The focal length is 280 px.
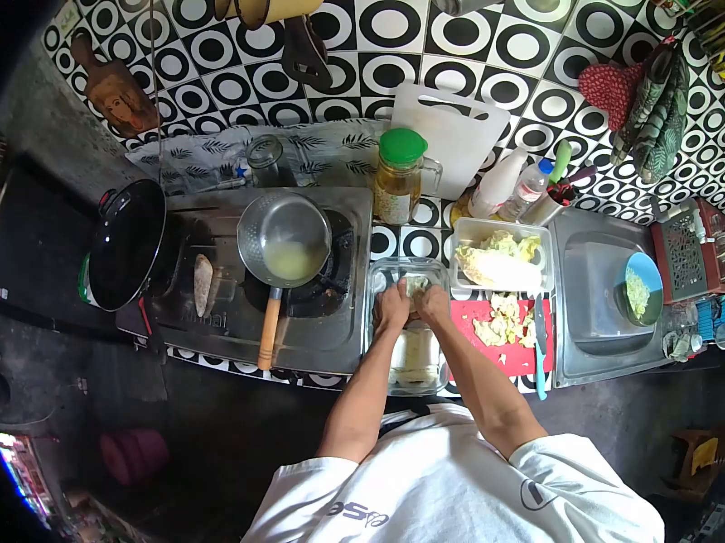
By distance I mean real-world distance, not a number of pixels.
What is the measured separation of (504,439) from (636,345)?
791 mm

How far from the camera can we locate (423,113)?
41.8cm

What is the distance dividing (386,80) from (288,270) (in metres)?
0.383

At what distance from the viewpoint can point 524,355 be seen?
1.802ft

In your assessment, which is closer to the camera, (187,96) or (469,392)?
(469,392)

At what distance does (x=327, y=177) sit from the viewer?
0.687 meters

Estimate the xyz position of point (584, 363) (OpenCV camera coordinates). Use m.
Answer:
(0.575, 0.247, 0.529)

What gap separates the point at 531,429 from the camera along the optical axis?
251mm

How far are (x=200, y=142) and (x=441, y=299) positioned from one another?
0.664 meters

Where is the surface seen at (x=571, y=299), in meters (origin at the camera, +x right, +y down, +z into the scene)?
(0.549, 0.074, 0.584)

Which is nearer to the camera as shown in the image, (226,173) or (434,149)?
(434,149)

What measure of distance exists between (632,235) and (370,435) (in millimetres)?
1008

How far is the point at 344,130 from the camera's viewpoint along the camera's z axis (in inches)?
20.20

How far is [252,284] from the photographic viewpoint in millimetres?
521

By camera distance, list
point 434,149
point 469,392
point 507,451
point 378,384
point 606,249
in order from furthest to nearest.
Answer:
1. point 606,249
2. point 434,149
3. point 378,384
4. point 469,392
5. point 507,451

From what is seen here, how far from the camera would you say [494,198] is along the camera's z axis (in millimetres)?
544

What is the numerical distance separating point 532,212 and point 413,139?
0.368 m

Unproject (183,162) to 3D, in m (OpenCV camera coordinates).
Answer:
(-0.515, -0.303, 0.627)

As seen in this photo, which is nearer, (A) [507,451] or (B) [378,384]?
(A) [507,451]

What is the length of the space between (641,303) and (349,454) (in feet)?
2.665

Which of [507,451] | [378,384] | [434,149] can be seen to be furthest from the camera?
[434,149]

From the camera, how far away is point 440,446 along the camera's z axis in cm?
33.4

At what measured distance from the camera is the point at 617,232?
2.062ft
